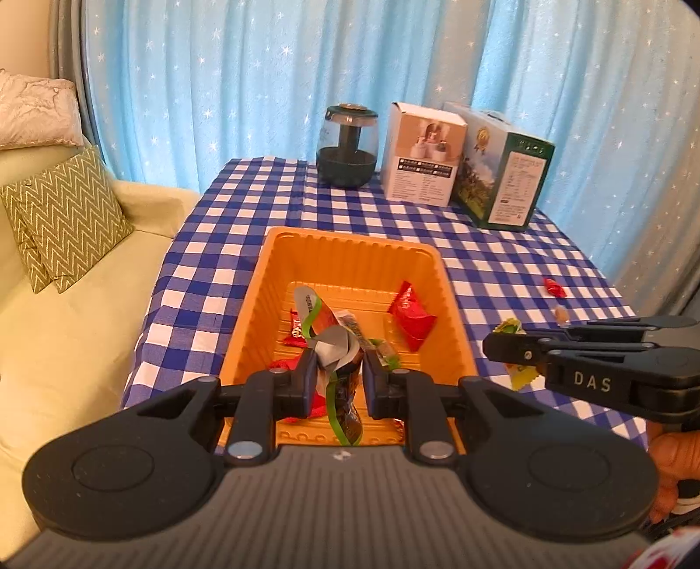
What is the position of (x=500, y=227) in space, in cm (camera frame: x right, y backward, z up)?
(32.0, -59.5, 9.9)

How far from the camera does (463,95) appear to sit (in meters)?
0.675

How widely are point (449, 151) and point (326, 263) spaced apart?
0.359 m

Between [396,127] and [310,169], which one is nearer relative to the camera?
[396,127]

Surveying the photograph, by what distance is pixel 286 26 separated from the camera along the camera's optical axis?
2.252 ft

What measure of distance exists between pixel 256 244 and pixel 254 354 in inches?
8.80

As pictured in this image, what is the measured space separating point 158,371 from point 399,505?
31.5cm

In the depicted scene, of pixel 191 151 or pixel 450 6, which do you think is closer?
pixel 450 6

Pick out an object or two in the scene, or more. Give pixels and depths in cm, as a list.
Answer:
- green box (502, 166): 51.0 cm
- white box (422, 153): 57.7 cm
- loose red candy (554, 287): 45.7 cm
- small brown candy (561, 313): 41.5 cm
- orange tray (350, 258): 40.4 cm
- dark jar (347, 146): 61.3 cm

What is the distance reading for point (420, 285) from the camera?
1.315ft

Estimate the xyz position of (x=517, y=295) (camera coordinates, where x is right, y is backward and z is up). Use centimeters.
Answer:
(27.1, -45.1, -2.9)

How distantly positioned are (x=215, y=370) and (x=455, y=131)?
557 mm

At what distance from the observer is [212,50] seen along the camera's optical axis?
73.3cm

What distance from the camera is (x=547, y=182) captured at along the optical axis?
2.767 ft

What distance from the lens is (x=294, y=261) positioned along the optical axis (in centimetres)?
40.4

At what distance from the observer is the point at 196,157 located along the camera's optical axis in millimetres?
985

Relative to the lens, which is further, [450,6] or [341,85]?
[341,85]

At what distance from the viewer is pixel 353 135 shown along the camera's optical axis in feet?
1.990
